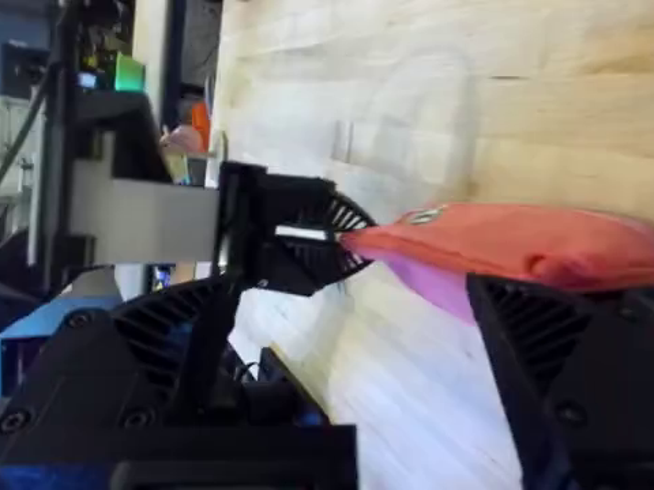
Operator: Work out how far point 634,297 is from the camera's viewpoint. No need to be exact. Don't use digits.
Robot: Twenty-three centimetres.
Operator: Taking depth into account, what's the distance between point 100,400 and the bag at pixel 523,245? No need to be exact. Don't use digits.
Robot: Twenty centimetres.
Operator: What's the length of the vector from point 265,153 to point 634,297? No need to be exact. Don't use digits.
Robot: Sixty-three centimetres.
